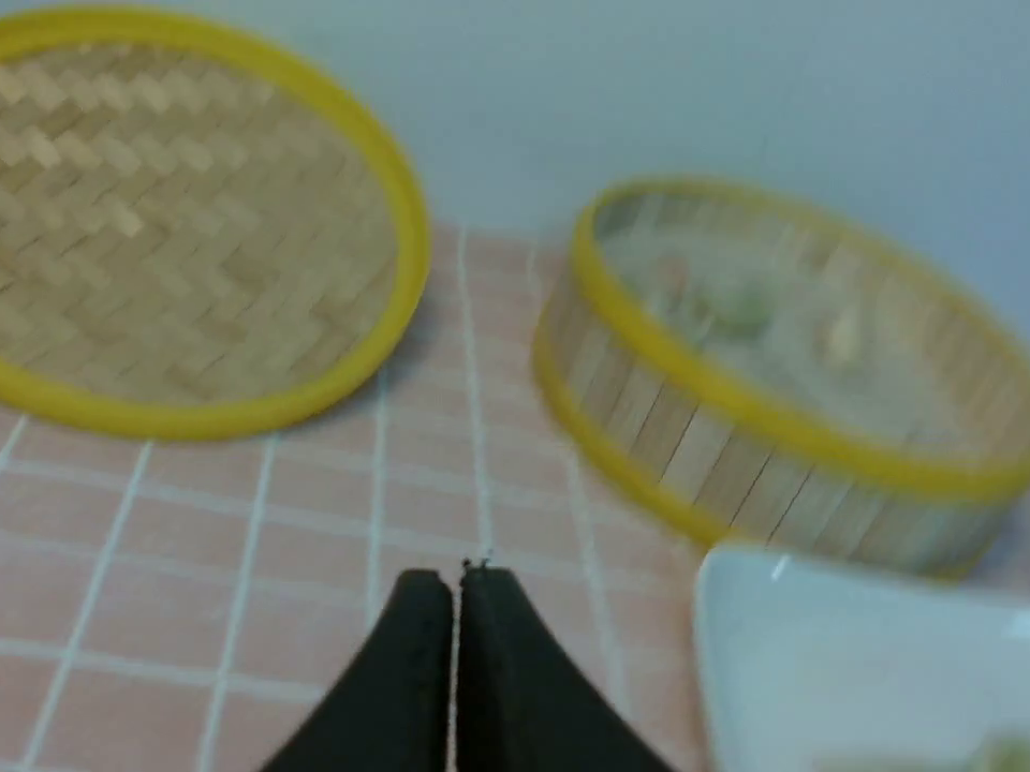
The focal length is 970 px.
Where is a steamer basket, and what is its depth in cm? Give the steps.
Pixel: (732, 462)
Opposite edges: (558, 283), (1019, 494)
Apparent span = √((1019 - 558)² + (494 - 283)²) = 507 px
True span ≈ 23.3 cm
Distance from the camera = focal length × true span / apparent span = 970 × 23.3 / 507 = 44.6 cm
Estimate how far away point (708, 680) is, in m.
0.362
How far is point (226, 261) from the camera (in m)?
0.472
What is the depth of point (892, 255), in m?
0.586
